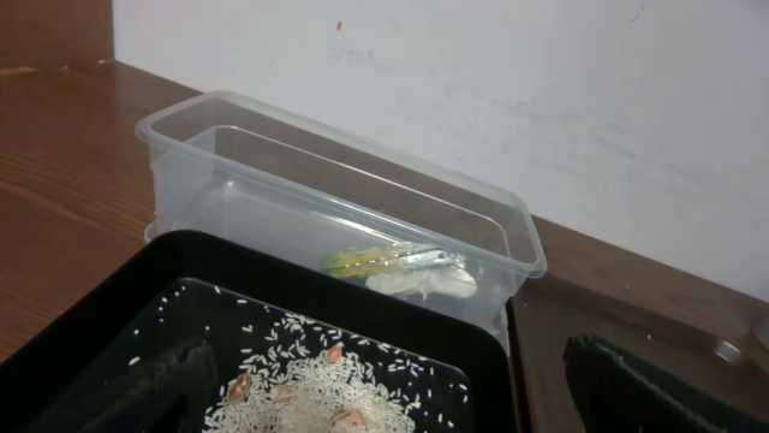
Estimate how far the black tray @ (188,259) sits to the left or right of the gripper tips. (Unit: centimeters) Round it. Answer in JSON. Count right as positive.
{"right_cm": -15}
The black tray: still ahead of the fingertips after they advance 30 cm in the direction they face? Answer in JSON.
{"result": false}
